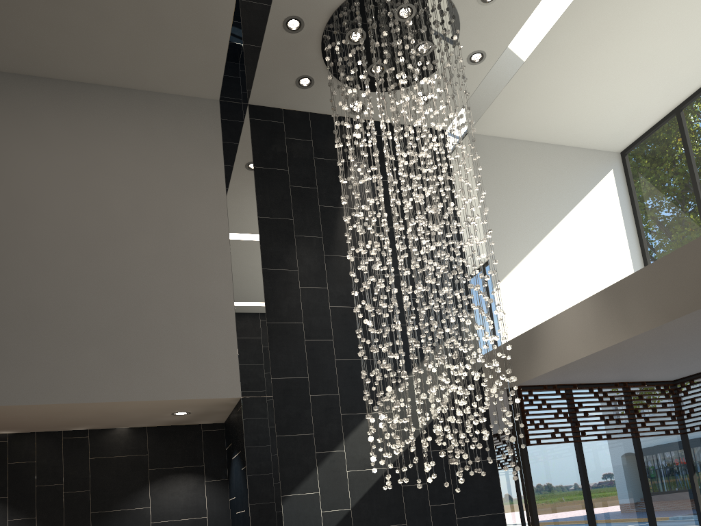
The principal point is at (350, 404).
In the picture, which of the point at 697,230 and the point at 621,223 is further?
the point at 621,223

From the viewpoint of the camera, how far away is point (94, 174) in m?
5.49

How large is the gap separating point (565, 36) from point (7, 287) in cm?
568

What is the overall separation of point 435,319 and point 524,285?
1.28m

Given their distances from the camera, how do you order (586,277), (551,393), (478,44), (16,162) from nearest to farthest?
(16,162)
(478,44)
(551,393)
(586,277)

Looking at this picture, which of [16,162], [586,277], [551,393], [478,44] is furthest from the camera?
[586,277]

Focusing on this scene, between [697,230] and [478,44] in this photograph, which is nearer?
[478,44]

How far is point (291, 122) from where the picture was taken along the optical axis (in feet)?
20.7

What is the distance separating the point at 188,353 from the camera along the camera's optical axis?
5425 millimetres

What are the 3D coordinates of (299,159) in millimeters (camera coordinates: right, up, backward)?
(-538, 2584, -6230)

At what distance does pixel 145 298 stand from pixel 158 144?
1605 millimetres

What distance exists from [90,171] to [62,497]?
10.5 feet

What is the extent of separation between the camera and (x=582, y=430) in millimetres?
6532

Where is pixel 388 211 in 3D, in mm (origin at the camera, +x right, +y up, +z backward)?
(415, 2116, -6454)

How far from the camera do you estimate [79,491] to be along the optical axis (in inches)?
239

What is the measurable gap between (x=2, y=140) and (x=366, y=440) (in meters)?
4.29

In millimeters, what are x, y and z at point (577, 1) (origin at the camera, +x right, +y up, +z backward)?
(2051, 3642, -5335)

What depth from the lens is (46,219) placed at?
527 cm

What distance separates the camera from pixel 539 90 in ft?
21.1

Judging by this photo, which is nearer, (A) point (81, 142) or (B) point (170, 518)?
(A) point (81, 142)

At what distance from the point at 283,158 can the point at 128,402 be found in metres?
3.00

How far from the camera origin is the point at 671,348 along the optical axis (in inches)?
212

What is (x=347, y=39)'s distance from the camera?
5.06 metres
